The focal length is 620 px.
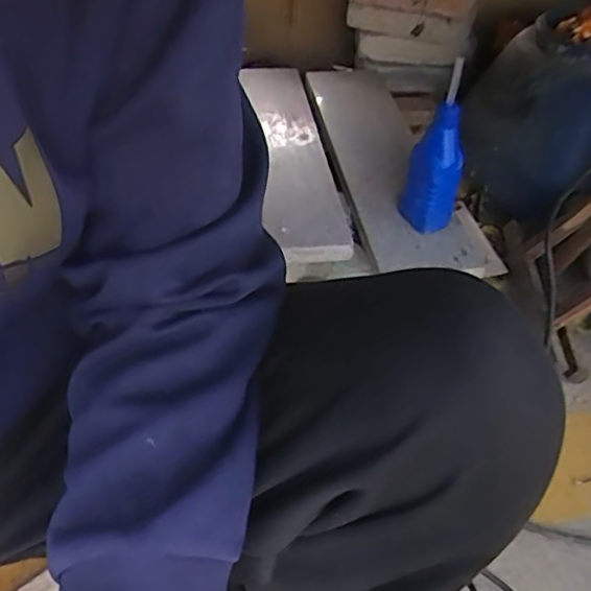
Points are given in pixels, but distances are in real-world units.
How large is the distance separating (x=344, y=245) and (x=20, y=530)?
0.568 metres

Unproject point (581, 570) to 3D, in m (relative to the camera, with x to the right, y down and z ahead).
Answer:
(0.321, 0.309, 0.696)

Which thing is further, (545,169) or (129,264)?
(545,169)

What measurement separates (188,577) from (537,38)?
3.083ft

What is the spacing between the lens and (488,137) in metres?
1.071

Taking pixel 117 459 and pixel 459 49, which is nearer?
pixel 117 459

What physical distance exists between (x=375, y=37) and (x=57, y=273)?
96.2cm

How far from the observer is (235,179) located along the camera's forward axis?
0.948ft

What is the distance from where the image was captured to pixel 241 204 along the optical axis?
0.294m

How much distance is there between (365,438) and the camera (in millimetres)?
254

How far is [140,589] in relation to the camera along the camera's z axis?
0.234 meters

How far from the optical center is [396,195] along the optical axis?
0.912 meters

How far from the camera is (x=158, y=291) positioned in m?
0.279

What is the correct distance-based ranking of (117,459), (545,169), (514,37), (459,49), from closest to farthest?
(117,459)
(545,169)
(514,37)
(459,49)

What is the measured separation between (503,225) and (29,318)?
0.830 metres

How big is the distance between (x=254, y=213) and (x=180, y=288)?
0.052 m

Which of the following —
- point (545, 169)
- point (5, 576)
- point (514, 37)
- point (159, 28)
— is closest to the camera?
point (159, 28)

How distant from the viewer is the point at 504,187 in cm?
99.7

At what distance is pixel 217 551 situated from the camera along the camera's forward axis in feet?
0.852

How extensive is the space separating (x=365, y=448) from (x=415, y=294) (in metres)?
0.078

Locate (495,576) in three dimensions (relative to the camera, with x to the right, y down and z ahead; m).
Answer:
(0.216, 0.304, 0.668)

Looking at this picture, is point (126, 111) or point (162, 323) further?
point (162, 323)

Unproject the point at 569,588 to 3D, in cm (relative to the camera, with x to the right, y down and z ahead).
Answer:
(30.2, 32.3, 68.2)
